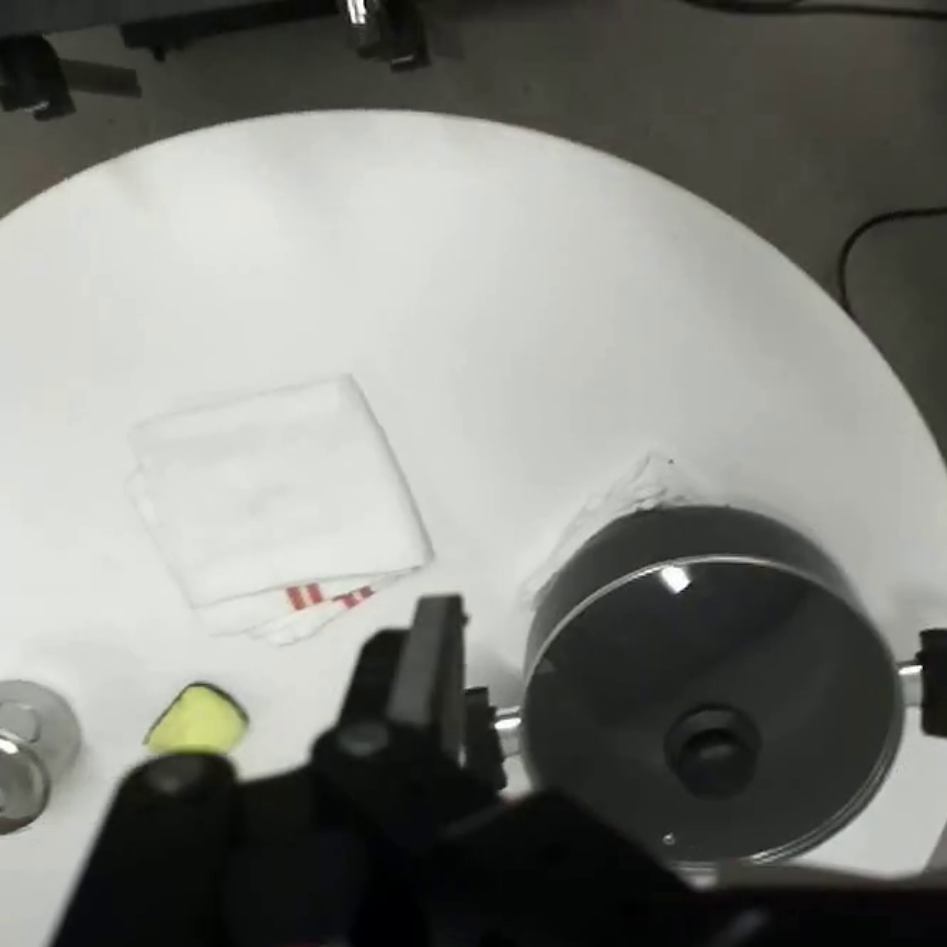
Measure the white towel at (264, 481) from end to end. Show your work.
Physical size ≈ 17.4 cm
Edges: (227, 403), (331, 620)
Size in pixels = sqrt((331 - 227)^2 + (620 - 403)^2) = 241 px
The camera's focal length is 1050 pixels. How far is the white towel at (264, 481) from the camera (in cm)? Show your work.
Depth = focal length * physical size / size in pixels = 1050 * 17.4 / 241 = 75.8 cm
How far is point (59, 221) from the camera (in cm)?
67.3
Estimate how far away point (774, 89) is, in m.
1.325
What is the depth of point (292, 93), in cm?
133.0
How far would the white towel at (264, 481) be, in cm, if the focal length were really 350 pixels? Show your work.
Depth = focal length * physical size / size in pixels = 350 * 17.4 / 241 = 25.3 cm
